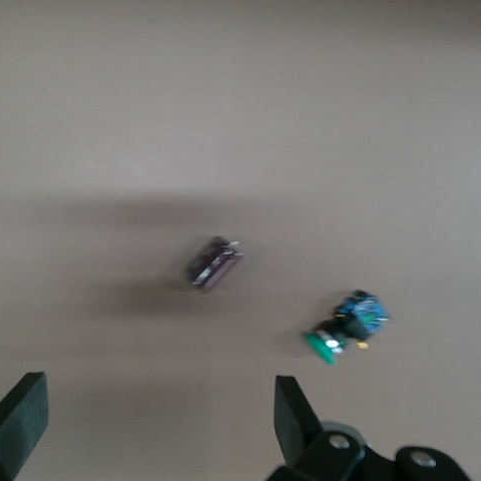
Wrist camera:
1. How much more must the gripper move forward for its fingers to be level with the green-capped button at 346,326? Measure in millimeters.
218 mm
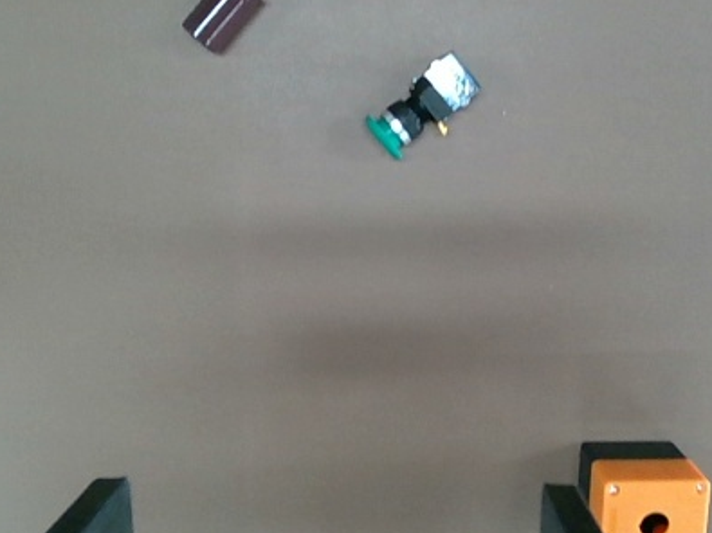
2. How much more must the gripper move forward for its fingers to be level with the small dark block? Measure in millimeters.
333 mm
